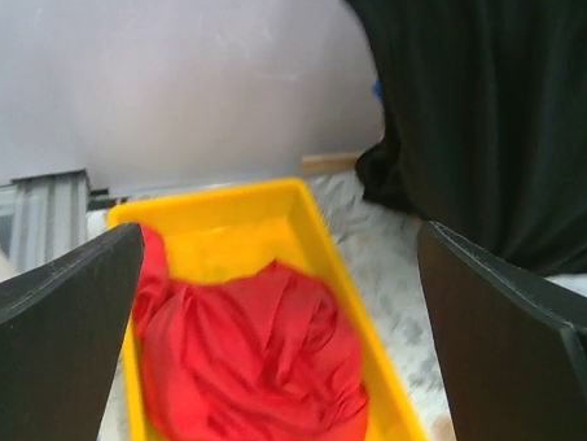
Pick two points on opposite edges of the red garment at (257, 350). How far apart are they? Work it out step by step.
Physical span ≈ 20.8 cm
Endpoints: (141, 350), (360, 350)
Span in pixels = 360 - 141 = 219 px
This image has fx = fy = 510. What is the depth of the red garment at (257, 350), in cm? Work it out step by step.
Depth = focal length × physical span / span in pixels = 510 × 20.8 / 219 = 48.4 cm
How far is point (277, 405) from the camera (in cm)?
45.8
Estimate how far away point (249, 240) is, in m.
0.661
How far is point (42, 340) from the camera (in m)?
0.088
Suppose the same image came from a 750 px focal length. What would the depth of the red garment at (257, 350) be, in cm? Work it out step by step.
Depth = focal length × physical span / span in pixels = 750 × 20.8 / 219 = 71.2 cm
